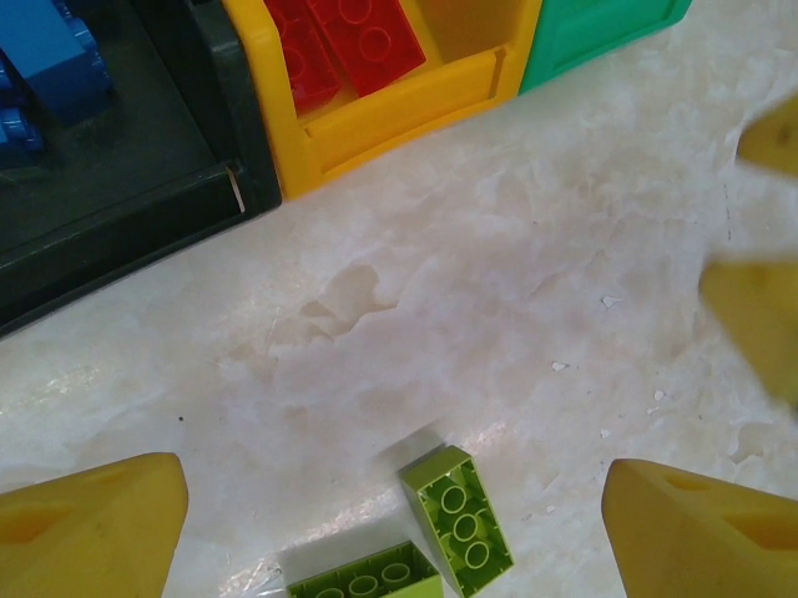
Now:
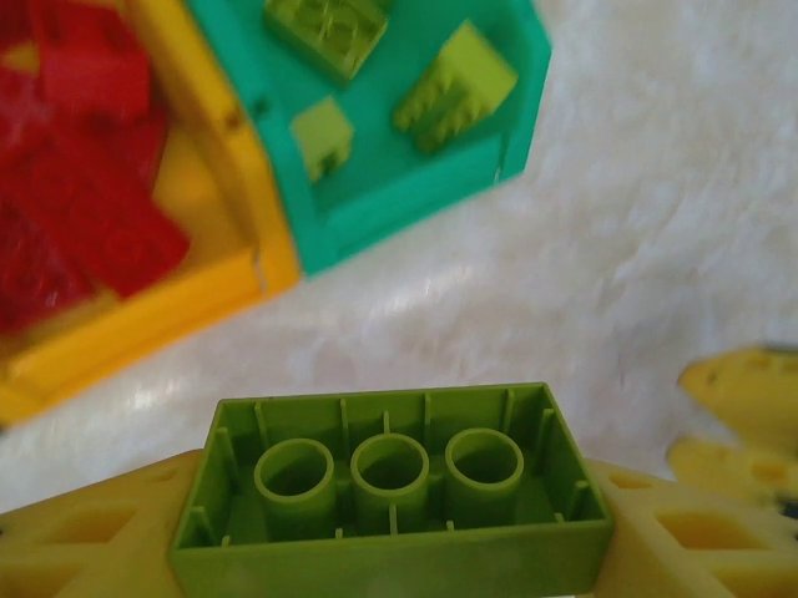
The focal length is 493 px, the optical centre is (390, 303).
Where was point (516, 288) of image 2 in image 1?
[652, 141]
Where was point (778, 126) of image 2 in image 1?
out of view
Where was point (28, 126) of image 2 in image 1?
out of view
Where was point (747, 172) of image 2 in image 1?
out of view
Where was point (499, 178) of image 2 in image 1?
[665, 20]
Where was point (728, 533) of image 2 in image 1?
on the gripper
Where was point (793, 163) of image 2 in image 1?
out of view
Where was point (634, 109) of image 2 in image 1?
out of view
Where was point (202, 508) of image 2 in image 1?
on the gripper
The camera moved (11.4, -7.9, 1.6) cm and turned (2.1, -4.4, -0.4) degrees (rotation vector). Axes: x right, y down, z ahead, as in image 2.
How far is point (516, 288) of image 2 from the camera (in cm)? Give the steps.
In image 1: (652, 141)
Lens distortion: small
Without the rotation = (652, 141) rotated by (-2.1, 4.4, 0.4) degrees = (700, 156)
Disparity in x = 700 - 516 = 184 px
Pixels from centre = 700 - 390 = 310 px
Depth = (focal length * move right - pixels from centre * move ahead) / disparity = (493 * 11.4 - 310 * 1.6) / 184 = (5620.2 - 496) / 184 = 5124.2 / 184 = 27.8 cm
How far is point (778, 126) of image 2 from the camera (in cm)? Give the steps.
In image 1: out of view, so can't triangulate
Depth by eye: about 33.4 cm
